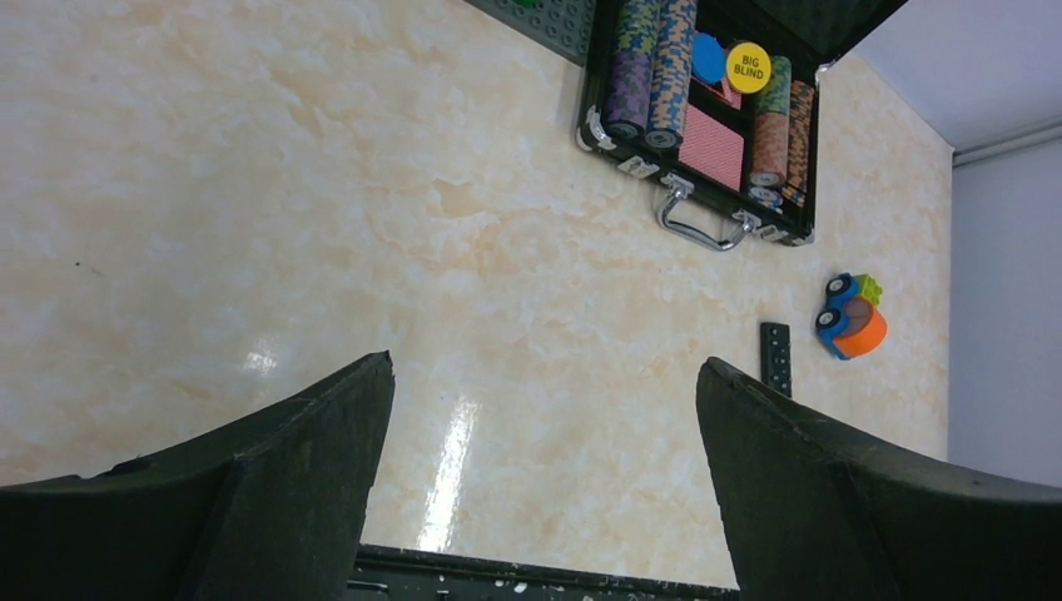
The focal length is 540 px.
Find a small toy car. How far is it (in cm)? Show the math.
Position in the image: (849, 322)
Edge pixels: (842, 273), (856, 356)
Span in the image = sqrt((856 - 842)^2 + (356 - 273)^2) = 84 px
Real span ≈ 10.1 cm
Depth = focal length * real span / span in the image = 540 * 10.1 / 84 = 64.9 cm
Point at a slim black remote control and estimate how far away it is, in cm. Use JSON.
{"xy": [772, 362], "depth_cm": 55.9}
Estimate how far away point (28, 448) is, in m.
0.27
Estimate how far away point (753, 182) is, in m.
0.55
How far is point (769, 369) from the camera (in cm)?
55.8
